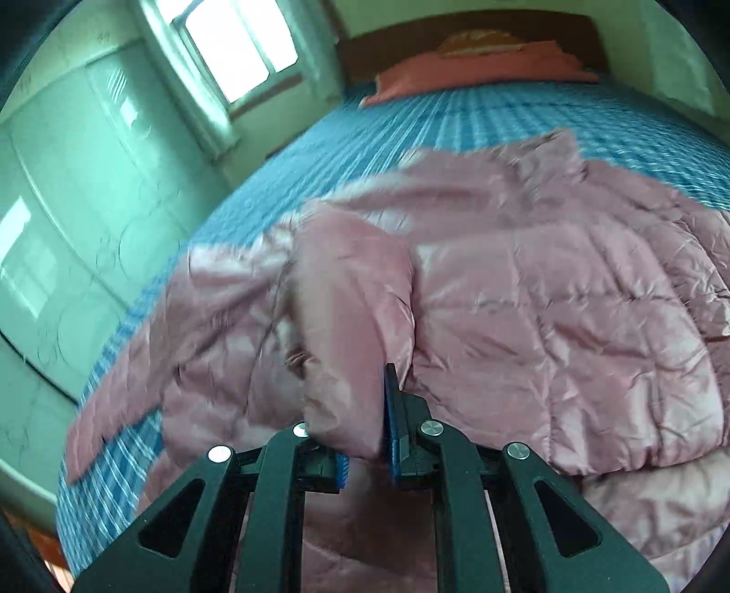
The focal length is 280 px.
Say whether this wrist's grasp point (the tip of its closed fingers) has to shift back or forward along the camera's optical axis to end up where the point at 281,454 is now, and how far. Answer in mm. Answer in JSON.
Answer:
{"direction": "back", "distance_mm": 64}

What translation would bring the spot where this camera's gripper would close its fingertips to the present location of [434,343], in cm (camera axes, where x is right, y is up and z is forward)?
(3.1, 1.8, 0.9)

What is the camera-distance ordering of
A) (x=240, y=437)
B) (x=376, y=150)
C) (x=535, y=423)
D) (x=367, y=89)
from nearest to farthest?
1. (x=535, y=423)
2. (x=240, y=437)
3. (x=376, y=150)
4. (x=367, y=89)

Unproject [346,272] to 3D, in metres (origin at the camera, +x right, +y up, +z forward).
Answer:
(-0.010, 0.014, 0.115)

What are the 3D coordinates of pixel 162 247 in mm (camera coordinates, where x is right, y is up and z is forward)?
(-1430, 414, 1522)

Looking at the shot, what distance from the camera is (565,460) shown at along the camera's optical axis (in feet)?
0.275

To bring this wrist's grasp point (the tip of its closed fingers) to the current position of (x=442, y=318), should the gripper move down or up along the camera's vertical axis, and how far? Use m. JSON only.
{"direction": "up", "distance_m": 0.031}

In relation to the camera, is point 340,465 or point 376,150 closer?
point 340,465

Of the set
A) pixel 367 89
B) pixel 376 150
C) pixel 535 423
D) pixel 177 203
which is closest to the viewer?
pixel 535 423

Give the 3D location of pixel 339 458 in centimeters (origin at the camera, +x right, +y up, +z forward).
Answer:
(-0.9, -4.4, 7.4)

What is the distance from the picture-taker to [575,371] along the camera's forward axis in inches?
4.27

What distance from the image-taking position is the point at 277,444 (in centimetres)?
6.9

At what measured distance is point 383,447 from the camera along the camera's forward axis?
82 mm

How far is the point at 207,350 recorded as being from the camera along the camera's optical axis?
19.9cm

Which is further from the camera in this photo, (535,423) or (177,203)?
(177,203)

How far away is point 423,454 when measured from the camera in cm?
7.0

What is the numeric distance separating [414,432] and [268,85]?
7.237 feet

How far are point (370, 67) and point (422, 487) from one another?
67.93 inches

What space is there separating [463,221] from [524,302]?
90 mm

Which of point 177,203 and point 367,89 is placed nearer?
point 367,89

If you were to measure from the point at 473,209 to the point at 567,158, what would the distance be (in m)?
0.151

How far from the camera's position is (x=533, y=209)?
19.5cm

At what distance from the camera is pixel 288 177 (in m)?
0.597

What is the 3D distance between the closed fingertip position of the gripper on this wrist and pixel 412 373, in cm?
2.0

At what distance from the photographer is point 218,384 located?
177mm

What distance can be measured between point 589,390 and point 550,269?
0.083 metres

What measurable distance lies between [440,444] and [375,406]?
0.026m
